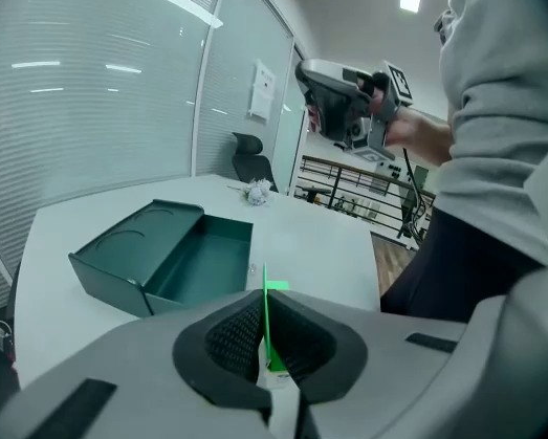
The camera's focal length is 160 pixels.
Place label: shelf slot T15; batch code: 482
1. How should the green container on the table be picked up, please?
Gently, by gripping one side wall
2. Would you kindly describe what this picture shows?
A gripper's view of a white table with an open green box and a pale flower on it, beside glass walls with blinds, while a person stands at the right holding a handheld device.
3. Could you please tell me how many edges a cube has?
Twelve edges
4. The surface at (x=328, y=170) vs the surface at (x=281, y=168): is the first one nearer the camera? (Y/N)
N
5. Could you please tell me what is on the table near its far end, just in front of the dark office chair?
A pale, fluffy-looking flower
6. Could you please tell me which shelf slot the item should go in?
Slot T15
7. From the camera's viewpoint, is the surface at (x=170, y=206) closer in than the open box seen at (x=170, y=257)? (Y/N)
N
